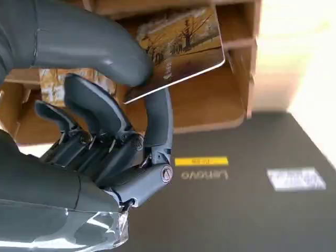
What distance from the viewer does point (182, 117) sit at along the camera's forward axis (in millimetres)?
201

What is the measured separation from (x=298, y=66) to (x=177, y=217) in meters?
0.271

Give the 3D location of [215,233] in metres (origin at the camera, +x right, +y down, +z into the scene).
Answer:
(0.051, 0.118, 0.251)

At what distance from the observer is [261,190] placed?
11.63 inches

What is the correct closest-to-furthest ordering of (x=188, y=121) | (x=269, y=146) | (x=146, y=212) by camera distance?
(x=188, y=121) < (x=146, y=212) < (x=269, y=146)

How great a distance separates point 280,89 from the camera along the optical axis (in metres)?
0.380

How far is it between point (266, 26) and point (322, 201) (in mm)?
223

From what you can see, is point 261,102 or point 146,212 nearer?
point 146,212

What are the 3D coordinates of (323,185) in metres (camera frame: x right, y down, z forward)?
(0.199, 0.076, 0.305)

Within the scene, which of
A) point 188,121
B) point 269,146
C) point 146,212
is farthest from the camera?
point 269,146

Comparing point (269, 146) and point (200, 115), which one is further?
point (269, 146)

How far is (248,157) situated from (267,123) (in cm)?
9.6

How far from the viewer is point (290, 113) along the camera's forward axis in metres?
0.437

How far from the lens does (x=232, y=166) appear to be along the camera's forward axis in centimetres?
32.5

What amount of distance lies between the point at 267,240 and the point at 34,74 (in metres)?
0.276

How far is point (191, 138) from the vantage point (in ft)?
1.206

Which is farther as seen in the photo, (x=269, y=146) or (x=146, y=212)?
(x=269, y=146)

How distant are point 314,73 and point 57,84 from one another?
358mm

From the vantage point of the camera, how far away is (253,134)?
378mm

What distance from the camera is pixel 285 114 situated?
1.385 feet

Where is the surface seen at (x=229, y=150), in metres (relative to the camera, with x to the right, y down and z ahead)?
(0.092, 0.037, 0.348)

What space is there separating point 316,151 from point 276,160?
0.067 m

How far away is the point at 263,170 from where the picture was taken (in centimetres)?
32.1
